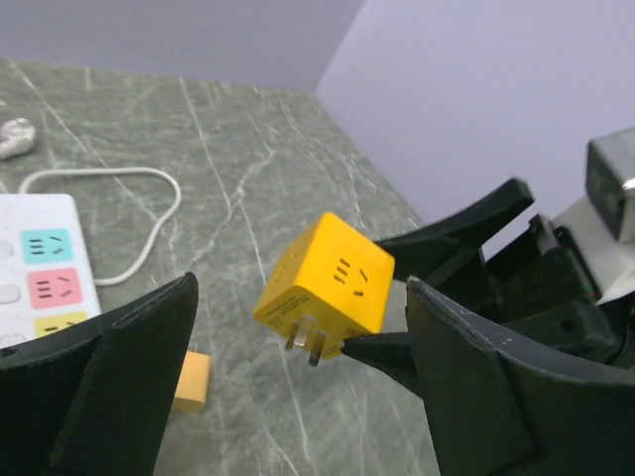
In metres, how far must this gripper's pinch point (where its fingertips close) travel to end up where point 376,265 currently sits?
0.10

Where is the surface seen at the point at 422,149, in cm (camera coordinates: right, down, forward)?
(21.2, -18.3, 77.6)

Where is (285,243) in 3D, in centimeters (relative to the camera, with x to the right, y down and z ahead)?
(-4.2, 0.4, 53.3)

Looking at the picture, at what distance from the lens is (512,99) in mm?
651

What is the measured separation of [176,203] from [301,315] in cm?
32.3

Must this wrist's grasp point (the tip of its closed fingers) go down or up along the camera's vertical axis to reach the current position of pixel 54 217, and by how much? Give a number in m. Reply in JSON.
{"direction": "up", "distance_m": 0.038}

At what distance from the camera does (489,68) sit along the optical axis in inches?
26.17

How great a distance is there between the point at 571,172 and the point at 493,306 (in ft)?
1.68

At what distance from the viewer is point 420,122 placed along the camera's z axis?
0.77 meters

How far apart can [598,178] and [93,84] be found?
0.61 meters

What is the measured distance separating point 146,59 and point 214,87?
0.13 meters

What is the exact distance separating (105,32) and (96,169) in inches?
9.47

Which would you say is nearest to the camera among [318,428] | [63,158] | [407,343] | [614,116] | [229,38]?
[407,343]

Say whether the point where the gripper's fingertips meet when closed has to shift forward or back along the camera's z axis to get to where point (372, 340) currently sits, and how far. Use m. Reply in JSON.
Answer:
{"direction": "forward", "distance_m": 0.058}

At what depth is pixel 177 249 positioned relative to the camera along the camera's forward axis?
437 mm

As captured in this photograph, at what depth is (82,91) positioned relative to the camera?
52.5 centimetres

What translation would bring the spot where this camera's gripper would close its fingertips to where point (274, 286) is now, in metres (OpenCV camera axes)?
(-0.018, 0.009, 0.075)

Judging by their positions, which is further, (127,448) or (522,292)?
(522,292)

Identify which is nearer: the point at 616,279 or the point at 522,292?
the point at 616,279

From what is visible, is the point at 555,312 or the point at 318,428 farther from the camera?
the point at 318,428

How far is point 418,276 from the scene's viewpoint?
0.27 m

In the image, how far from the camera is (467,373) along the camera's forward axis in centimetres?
8.8

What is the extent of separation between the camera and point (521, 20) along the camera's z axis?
620 mm

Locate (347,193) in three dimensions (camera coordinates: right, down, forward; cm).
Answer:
(5.7, -8.4, 70.1)

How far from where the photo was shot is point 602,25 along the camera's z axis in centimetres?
55.5

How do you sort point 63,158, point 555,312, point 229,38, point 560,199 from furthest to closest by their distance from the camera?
point 229,38
point 560,199
point 63,158
point 555,312

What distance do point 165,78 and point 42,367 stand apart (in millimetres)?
679
